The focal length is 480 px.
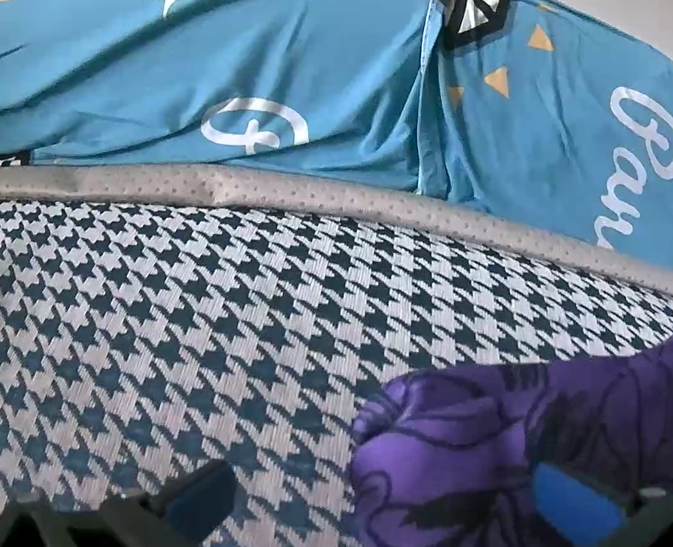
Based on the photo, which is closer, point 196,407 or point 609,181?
point 196,407

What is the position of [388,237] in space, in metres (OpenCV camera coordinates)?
(0.029, -0.021, 0.270)

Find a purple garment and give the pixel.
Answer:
(587,417)

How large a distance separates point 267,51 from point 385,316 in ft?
0.672

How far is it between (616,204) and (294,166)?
0.241 m

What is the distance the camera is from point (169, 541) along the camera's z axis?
0.070 meters

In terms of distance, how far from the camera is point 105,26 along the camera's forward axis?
0.294 metres

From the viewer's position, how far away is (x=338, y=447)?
168 mm

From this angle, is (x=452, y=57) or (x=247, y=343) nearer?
(x=247, y=343)

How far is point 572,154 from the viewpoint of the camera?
312 mm

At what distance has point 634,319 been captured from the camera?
9.84 inches

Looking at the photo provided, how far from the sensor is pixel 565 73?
0.293 m

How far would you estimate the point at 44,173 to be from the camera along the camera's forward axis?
28.0 cm

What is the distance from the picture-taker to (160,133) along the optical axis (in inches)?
11.35

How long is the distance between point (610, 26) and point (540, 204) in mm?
155

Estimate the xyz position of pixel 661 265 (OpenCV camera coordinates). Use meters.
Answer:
(0.266, -0.015, 0.330)

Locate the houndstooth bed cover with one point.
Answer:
[187, 327]

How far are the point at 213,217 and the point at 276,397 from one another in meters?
0.123

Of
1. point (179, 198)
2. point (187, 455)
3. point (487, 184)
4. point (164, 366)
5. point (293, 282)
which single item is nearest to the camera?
point (187, 455)
